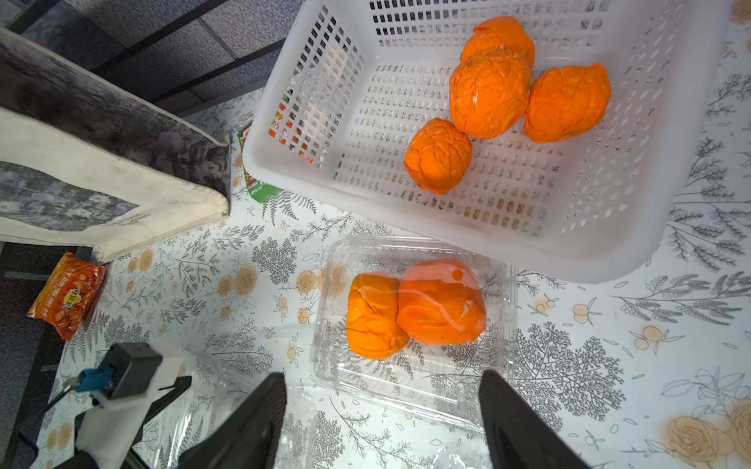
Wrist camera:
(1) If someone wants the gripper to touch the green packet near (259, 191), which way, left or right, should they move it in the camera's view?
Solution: left
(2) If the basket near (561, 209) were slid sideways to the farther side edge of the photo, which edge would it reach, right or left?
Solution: left
